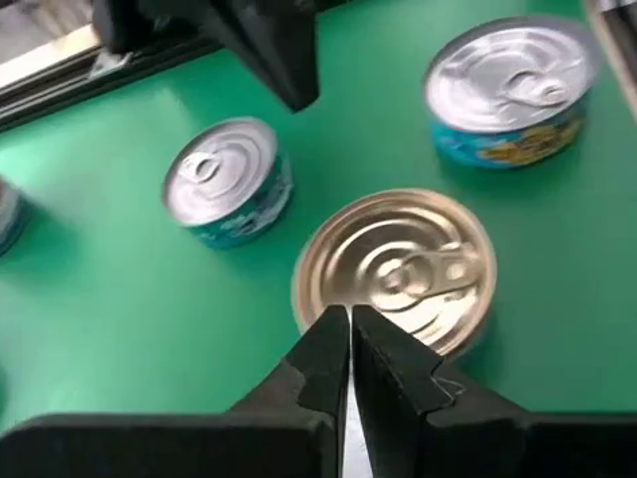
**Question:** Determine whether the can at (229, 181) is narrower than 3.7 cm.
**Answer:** No

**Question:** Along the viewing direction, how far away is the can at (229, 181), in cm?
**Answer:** 27.3 cm or so.

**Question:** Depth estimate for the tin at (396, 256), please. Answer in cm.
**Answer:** It's roughly 18.9 cm from the lens.

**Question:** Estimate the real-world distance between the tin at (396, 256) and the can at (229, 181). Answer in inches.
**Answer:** ~5.1 in

